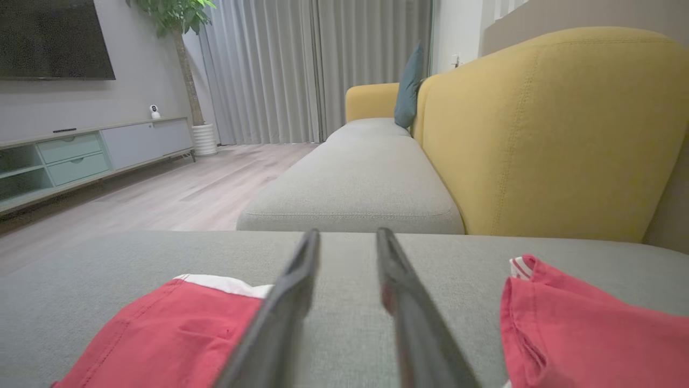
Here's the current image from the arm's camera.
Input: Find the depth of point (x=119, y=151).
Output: 2.11 m, roughly.
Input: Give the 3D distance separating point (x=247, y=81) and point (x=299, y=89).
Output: Estimated: 0.73 m.
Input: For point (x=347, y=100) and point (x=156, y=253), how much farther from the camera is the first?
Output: My estimate is 2.37 m.
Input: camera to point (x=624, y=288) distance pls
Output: Roughly 0.28 m.
